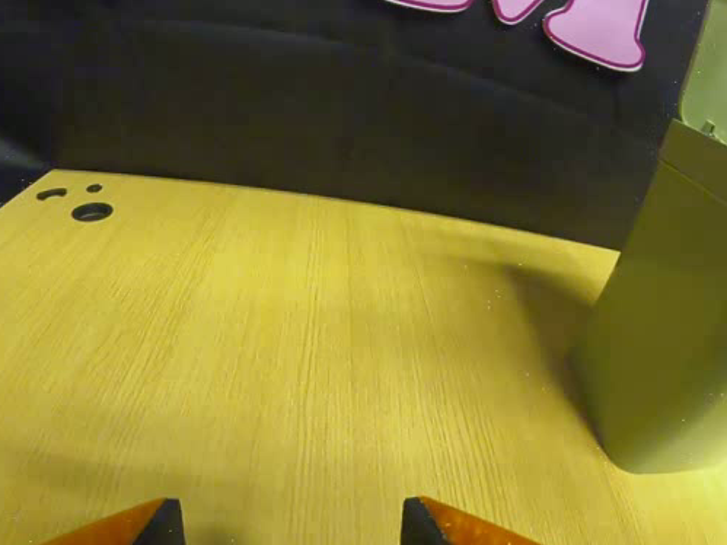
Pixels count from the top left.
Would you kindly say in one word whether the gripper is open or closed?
Open
Any idea how far the spot at <255, 300> is from the bare yellow wood-grain counter @ <226, 347>?
77 millimetres
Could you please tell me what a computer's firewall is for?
Blocking unwanted network traffic.
So how far away from us is the spot at <656, 120> in this picture?
499 millimetres
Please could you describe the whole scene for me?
A mostly bare surface with a wood-grain look stretches towards a dark backdrop, which has pink cut-out shapes at the top. A plain, olive-coloured boxy object stands on the right, and a few dark holes or marks are visible at the far left. Two orange and black gripper fingertips show along the bottom edge.
How far is the bare yellow wood-grain counter @ <226, 347> from where the picture was taken?
365 millimetres
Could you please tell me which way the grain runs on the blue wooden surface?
The surface is yellow; its grain runs front to back.
distance from the spot at <306, 209> to the spot at <541, 63>?
380 millimetres
